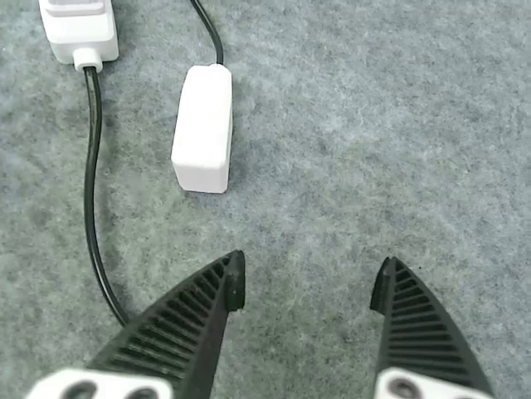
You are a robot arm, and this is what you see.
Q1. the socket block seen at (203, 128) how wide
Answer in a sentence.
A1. Measured across, the socket block seen at (203, 128) comes to 2.3 centimeters.

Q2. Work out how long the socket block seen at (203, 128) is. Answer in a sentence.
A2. Lengthwise, the socket block seen at (203, 128) comes in at around 5.6 centimeters.

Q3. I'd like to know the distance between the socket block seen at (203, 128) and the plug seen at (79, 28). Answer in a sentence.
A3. The distance separating the socket block seen at (203, 128) and the plug seen at (79, 28) is roughly 7.8 centimeters.

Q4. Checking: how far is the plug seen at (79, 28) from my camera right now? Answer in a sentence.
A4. Measured from the camera, the plug seen at (79, 28) is 16.9 centimeters away.

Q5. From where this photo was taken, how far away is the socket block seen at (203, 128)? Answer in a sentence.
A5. From the look of it, the socket block seen at (203, 128) is 15.3 centimeters from the camera.

